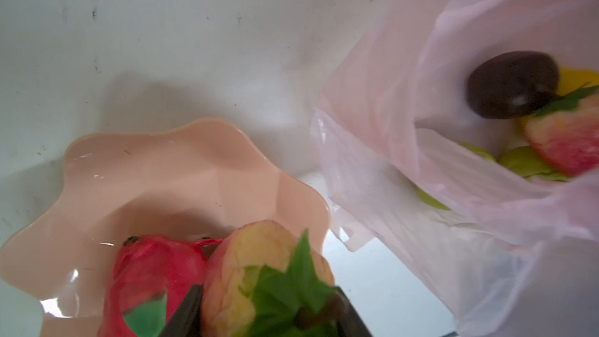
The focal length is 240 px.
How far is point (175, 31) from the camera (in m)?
0.218
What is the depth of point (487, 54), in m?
0.246
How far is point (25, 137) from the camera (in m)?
0.217
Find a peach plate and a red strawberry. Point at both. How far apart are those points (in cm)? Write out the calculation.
Peach plate: at (188, 182), depth: about 23.5 cm
Red strawberry: at (550, 133), depth: about 19.6 cm
Gap across the image: about 31.2 cm
Depth gap = 23.5 - 19.6 = 3.9 cm
Straight-line distance = sqrt(gap across the image^2 + depth gap^2) = sqrt(31.2^2 + 3.9^2) = 31.4 cm
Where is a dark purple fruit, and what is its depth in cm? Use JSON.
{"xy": [512, 84], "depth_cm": 21.2}
